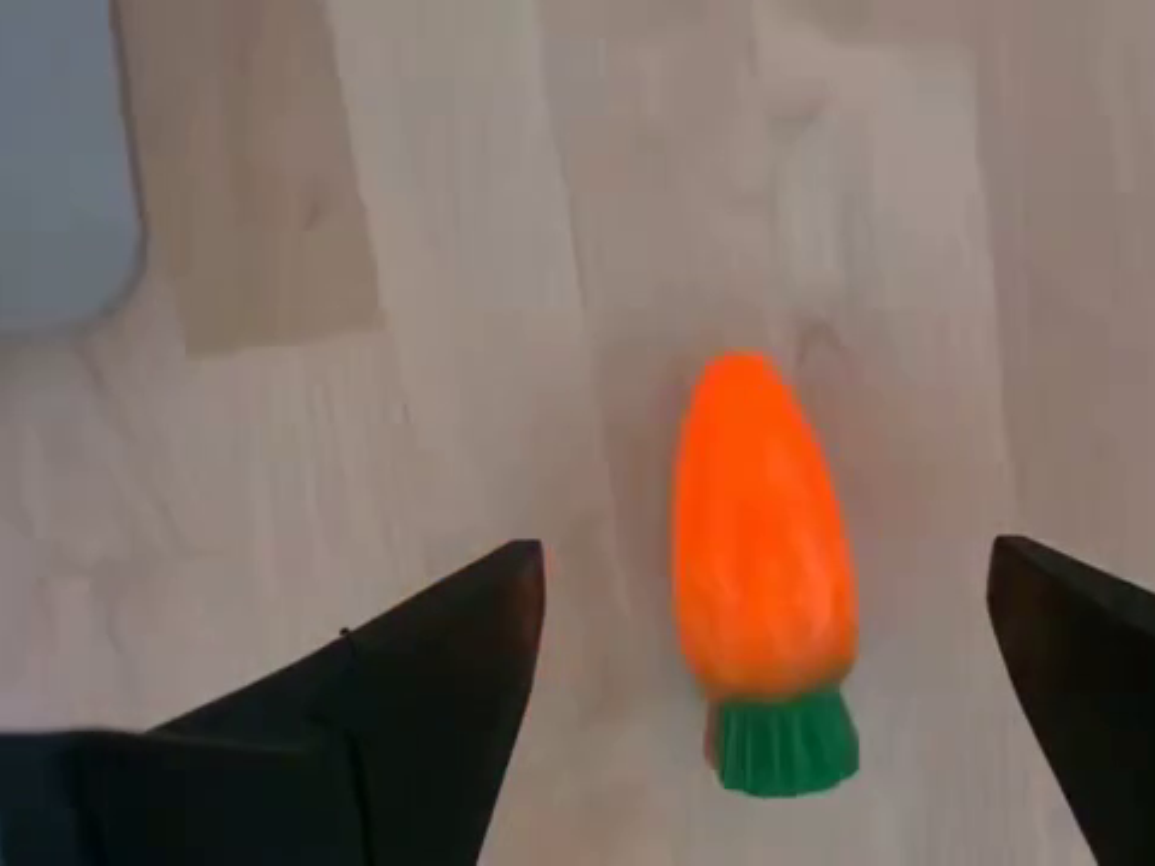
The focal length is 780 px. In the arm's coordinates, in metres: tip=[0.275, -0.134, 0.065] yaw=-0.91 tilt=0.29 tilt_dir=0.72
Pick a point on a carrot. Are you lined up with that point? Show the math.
Carrot: pixel (763, 561)
Where the gripper would land: (744, 508)
Offset right in the picture ≈ 0.003 m
Offset up in the picture ≈ -0.010 m
Picture right, in the arm's axes = (cos(yaw), sin(yaw)) = (cos(-0.91), sin(-0.91)) = (0.614, -0.790)
Picture up, in the arm's axes = (-sin(yaw), cos(yaw)) = (0.790, 0.614)
Move = offset right × picture right + offset up × picture up = 0.003 × (0.614, -0.790) + (-0.010) × (0.790, 0.614) = (-0.006, -0.009) m
Goal = tip + move = (0.275, -0.134) + (-0.006, -0.009) = (0.269, -0.143) m
Distance to move = √((-0.006)² + (-0.009)²) = 0.011 m
Lined up (within 0.02 m)? 0.011 < 0.02, so yes
